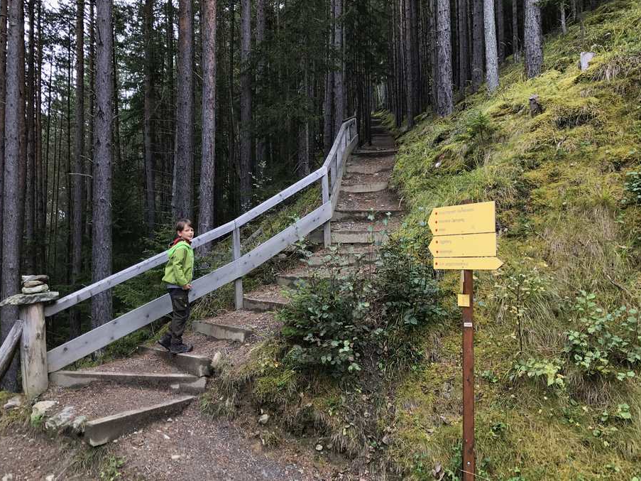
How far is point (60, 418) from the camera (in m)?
3.670
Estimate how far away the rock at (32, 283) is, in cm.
417.6
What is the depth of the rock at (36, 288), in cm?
420.3
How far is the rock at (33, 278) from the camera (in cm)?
422.1
